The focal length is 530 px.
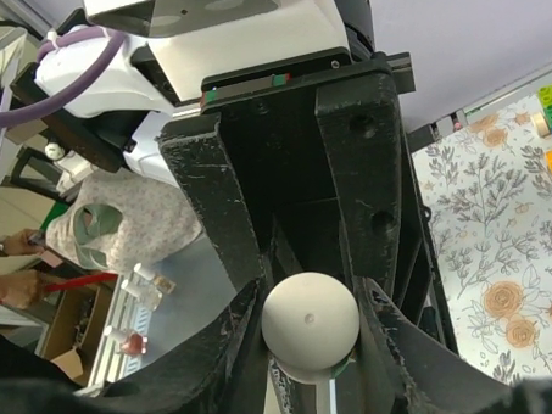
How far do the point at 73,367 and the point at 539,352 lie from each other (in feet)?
6.70

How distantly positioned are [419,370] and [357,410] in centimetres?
47.8

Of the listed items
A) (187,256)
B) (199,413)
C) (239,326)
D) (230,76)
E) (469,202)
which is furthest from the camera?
(187,256)

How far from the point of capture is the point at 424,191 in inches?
25.37

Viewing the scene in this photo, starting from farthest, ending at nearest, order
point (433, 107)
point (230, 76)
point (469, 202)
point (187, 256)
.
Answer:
point (187, 256), point (433, 107), point (469, 202), point (230, 76)

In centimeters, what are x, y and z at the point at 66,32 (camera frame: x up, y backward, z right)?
(14.7, -46.0, -17.5)

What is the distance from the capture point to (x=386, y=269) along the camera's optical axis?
16.8 centimetres

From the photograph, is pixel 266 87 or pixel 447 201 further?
pixel 447 201

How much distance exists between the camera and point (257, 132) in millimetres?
172

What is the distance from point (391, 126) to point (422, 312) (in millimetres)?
93

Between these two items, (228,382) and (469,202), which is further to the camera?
(469,202)

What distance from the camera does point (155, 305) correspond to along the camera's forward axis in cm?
86.1

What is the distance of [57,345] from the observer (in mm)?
2218

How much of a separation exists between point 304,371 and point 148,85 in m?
0.24

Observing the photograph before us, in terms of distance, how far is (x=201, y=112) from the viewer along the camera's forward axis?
0.17 m

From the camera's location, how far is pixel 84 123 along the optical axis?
0.49 meters

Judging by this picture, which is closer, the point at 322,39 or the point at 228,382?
the point at 228,382

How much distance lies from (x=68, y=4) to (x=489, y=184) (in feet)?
1.80

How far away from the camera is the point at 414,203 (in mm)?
187

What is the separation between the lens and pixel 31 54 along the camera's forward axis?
0.69 meters

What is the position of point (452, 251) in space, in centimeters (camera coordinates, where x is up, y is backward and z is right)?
(-4.9, -56.5, 19.5)

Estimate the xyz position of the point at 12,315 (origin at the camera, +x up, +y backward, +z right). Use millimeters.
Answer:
(-471, -2332, -1127)

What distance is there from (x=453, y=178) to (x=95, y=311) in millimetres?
1911
